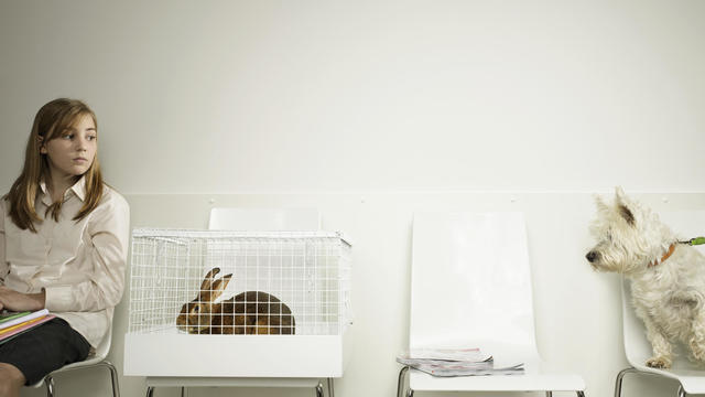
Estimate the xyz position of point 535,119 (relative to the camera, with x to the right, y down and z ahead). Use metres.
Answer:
(0.76, -0.33, 2.18)

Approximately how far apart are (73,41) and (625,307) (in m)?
2.53

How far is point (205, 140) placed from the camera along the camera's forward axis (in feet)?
7.40

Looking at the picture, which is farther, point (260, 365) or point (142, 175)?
point (142, 175)

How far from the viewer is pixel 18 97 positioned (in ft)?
7.68

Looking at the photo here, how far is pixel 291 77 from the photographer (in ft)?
7.38

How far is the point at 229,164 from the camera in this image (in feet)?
7.34

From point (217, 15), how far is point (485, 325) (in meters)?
1.70

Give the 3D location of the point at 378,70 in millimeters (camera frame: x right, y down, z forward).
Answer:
(110, -544, 2230)

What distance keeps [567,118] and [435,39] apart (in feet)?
2.10

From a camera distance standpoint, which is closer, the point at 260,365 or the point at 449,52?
the point at 260,365

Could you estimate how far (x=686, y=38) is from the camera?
7.16 ft

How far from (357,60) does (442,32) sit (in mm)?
378

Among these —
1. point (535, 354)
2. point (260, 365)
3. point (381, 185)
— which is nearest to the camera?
point (260, 365)

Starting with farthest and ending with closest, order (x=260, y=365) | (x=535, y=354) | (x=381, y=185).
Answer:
1. (x=381, y=185)
2. (x=535, y=354)
3. (x=260, y=365)

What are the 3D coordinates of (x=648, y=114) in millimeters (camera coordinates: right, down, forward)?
(1214, -346, 2160)

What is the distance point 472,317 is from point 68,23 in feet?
7.00

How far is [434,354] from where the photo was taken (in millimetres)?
1685

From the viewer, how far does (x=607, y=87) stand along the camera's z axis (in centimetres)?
218

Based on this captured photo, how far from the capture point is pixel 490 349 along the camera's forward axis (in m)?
1.83

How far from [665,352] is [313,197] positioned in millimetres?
1384

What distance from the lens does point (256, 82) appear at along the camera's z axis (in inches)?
88.9
